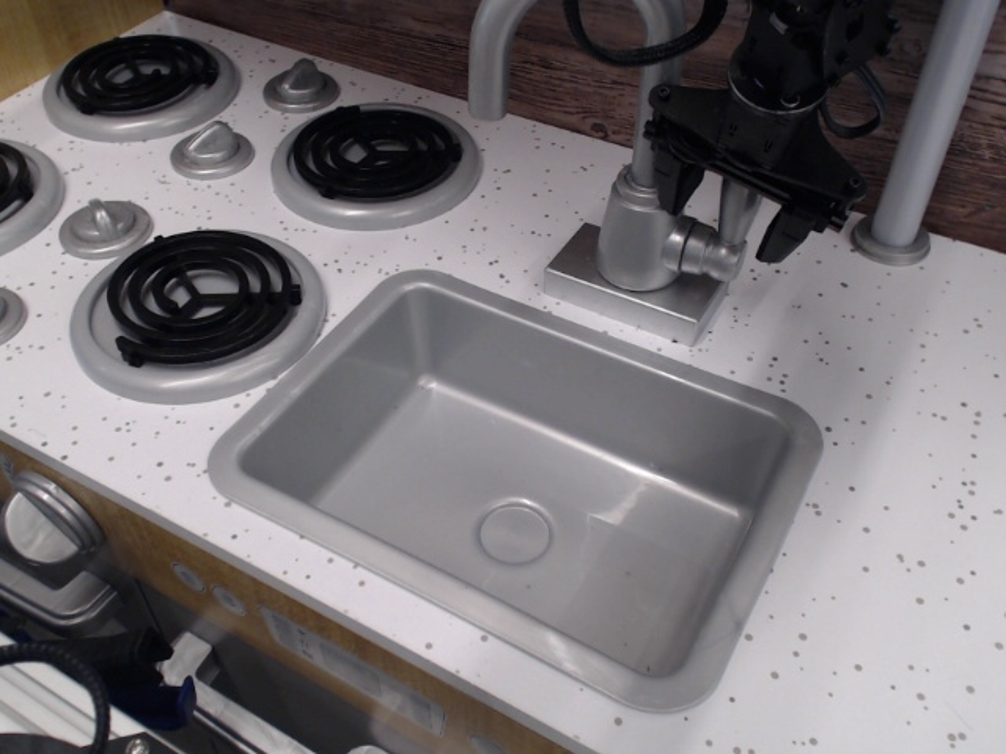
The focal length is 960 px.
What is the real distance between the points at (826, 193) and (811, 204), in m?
0.007
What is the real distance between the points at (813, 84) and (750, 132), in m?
0.035
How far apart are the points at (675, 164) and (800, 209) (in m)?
0.061
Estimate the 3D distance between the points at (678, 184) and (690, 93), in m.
0.048
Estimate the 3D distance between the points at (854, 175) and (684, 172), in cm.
8.2
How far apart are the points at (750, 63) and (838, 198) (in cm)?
7.9
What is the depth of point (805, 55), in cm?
35.0
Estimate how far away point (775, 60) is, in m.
0.360
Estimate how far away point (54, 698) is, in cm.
27.2
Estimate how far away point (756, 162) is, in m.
0.415
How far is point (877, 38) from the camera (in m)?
0.354
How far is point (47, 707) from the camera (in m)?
0.271
